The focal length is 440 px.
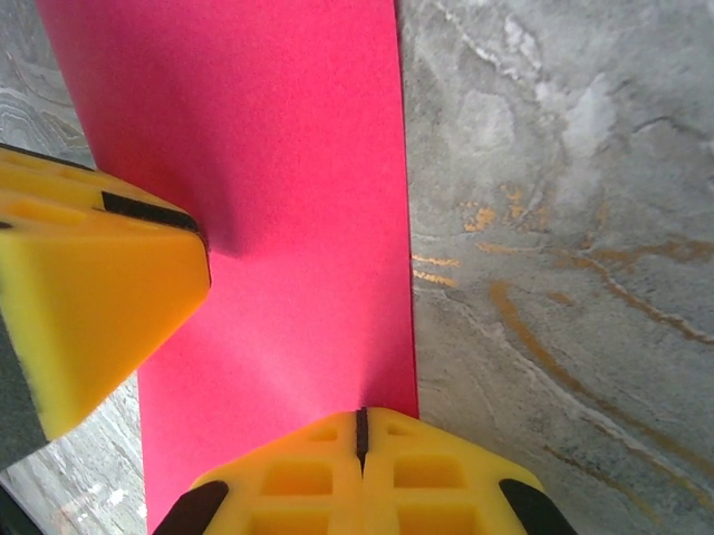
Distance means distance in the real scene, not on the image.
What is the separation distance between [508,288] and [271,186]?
0.051 m

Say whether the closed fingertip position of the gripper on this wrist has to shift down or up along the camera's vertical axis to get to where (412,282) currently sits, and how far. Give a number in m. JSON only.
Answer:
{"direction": "up", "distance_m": 0.033}

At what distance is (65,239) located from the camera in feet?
0.215

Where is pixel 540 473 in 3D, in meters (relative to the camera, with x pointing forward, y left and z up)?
(0.075, -0.032, -0.036)

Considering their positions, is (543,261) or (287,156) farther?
(287,156)

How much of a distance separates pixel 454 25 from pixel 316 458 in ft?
0.230

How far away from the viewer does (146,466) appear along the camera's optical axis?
0.541 feet

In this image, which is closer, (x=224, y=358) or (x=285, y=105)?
(x=285, y=105)

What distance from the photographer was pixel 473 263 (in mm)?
71

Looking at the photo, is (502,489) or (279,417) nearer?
(502,489)

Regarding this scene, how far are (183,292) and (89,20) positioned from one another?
78 mm

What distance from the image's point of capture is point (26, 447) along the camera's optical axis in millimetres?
69

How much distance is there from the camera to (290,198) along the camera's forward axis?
8.8 cm

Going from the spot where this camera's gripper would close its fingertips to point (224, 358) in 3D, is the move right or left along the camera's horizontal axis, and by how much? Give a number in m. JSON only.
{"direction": "left", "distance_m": 0.037}

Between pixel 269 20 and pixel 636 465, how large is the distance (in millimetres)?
96

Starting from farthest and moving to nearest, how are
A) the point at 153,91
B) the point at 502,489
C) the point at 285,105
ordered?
the point at 153,91 → the point at 285,105 → the point at 502,489

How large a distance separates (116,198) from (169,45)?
3.6cm

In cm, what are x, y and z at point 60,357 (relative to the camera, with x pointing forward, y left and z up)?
(6.7, 4.7, -1.4)

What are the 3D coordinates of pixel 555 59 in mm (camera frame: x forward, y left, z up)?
(57, -26, 27)

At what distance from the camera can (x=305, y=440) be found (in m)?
0.077

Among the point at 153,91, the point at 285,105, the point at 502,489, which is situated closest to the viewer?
the point at 502,489

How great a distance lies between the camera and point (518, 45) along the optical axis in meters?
0.059

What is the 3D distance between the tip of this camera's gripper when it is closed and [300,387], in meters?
0.018

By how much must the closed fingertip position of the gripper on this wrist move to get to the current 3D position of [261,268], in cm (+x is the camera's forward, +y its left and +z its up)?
(0.5, 2.3, 3.5)

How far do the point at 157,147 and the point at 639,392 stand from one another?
0.113 metres

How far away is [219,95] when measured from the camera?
0.091 m

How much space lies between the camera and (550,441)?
0.072m
